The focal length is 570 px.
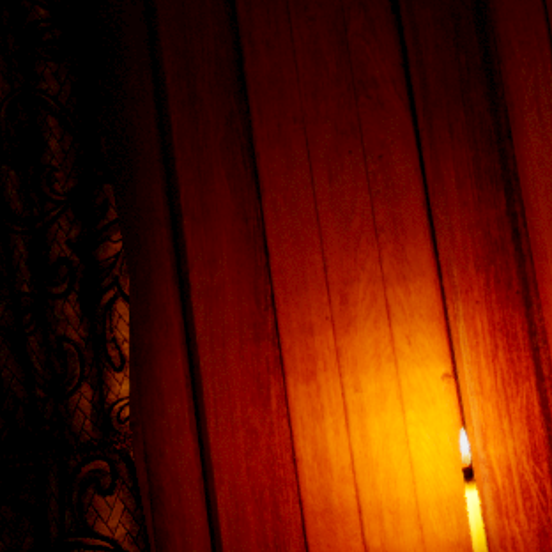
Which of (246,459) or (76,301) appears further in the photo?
(246,459)

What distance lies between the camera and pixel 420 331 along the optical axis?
3.38 ft

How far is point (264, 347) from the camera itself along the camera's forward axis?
3.37 feet

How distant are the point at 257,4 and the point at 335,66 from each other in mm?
188

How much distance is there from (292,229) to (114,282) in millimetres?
336

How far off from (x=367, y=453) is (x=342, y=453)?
0.14 ft

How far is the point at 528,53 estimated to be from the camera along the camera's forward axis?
104 centimetres

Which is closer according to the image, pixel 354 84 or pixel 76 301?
pixel 76 301

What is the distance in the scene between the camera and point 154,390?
102 centimetres

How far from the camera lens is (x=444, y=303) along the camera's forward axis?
1.03 metres

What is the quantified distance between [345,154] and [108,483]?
0.69 m

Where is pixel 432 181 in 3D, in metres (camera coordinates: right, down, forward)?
(0.28, -0.17, 1.03)

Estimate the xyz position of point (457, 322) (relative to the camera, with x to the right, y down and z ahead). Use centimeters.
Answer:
(31, 8, 103)

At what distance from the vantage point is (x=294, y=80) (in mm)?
1030

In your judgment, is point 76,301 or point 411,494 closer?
point 76,301

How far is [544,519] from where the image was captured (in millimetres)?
1034

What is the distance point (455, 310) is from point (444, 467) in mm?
273

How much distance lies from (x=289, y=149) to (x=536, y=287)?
0.50m

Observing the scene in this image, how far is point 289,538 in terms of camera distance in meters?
1.03

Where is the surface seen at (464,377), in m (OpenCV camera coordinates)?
(0.32, 0.17, 1.03)

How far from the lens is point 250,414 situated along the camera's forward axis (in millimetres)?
1025
